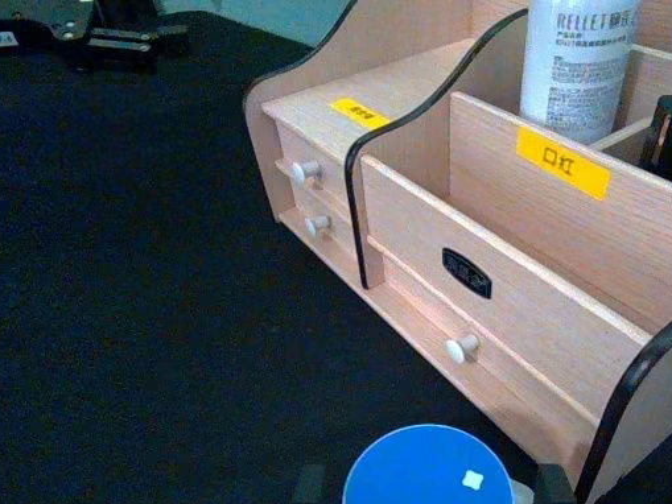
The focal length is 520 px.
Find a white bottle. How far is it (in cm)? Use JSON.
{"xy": [578, 42], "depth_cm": 20.5}
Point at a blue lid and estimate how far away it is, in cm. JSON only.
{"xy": [427, 495], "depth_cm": 16.1}
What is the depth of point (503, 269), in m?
0.196
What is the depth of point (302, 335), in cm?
29.2
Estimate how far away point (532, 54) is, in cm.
22.3
